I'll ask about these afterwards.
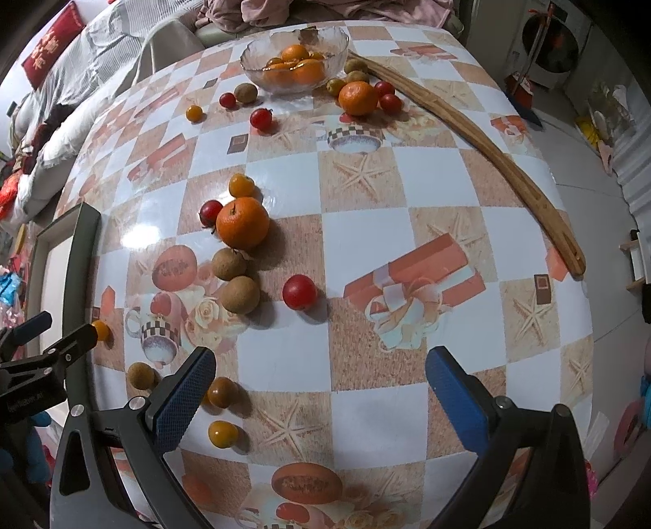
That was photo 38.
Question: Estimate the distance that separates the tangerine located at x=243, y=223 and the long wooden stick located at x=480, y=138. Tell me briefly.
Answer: It's about 22.2 cm.

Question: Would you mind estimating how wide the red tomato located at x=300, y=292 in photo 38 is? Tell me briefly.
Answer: The red tomato located at x=300, y=292 in photo 38: about 2.2 cm.

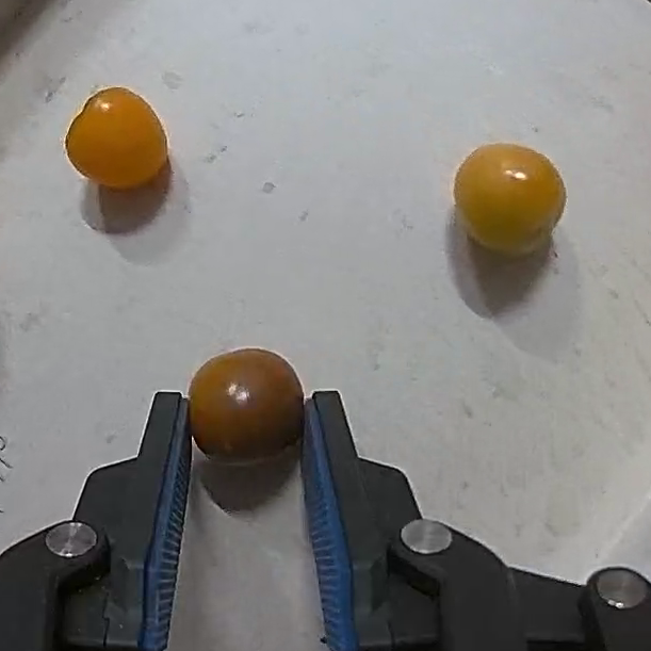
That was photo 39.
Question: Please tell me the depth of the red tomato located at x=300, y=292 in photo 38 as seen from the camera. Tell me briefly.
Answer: Looks like 15.2 cm.

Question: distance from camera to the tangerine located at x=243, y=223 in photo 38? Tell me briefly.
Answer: The tangerine located at x=243, y=223 in photo 38 sits about 15.8 cm away.

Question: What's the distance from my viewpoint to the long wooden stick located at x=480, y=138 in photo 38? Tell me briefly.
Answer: That's 17.1 cm.

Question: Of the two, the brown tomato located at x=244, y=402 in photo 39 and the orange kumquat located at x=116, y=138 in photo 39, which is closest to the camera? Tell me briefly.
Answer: Should be the brown tomato.

